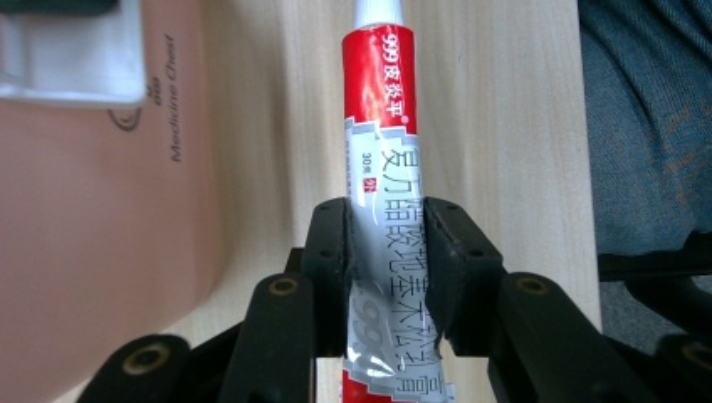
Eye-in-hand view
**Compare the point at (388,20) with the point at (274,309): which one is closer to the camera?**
The point at (274,309).

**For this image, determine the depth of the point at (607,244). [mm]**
Approximately 251 millimeters.

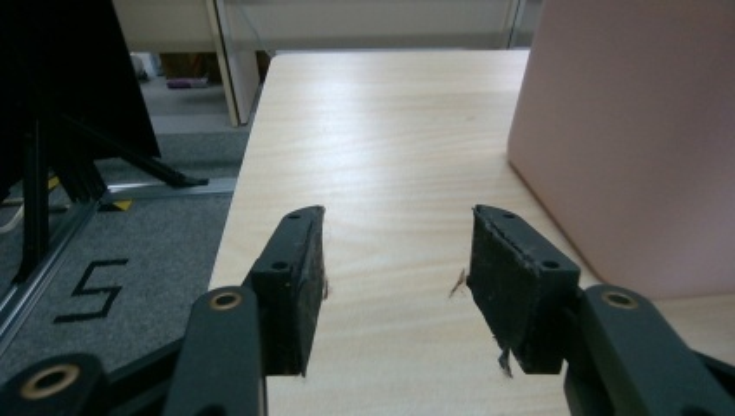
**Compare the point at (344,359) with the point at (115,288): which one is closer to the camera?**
The point at (344,359).

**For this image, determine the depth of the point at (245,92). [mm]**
Approximately 1732 millimeters.

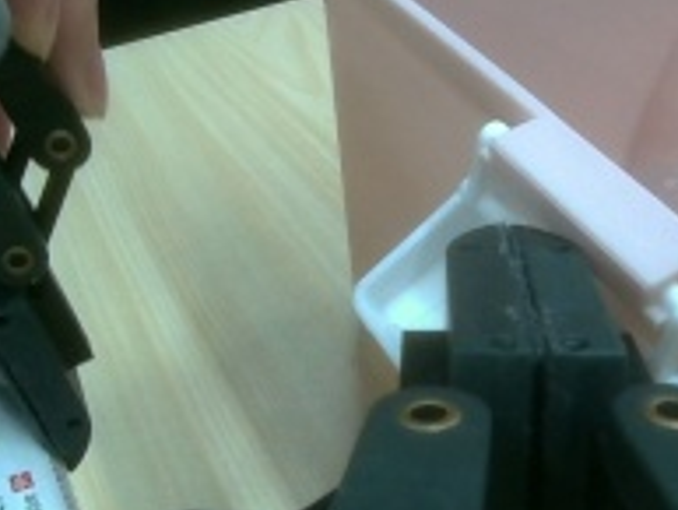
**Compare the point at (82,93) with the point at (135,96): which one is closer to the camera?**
The point at (82,93).

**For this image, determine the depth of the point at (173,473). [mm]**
Approximately 214 millimeters.

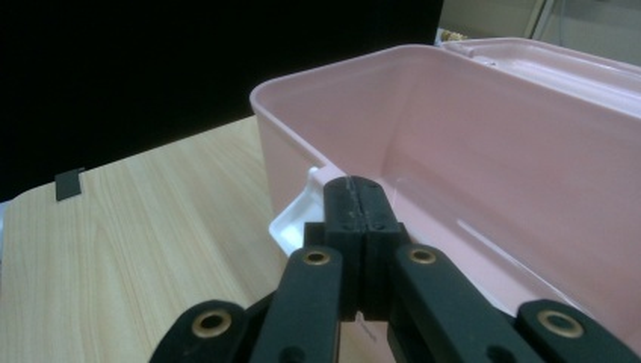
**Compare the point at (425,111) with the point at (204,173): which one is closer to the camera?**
The point at (425,111).

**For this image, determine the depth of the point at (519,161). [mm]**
Approximately 235 millimeters.

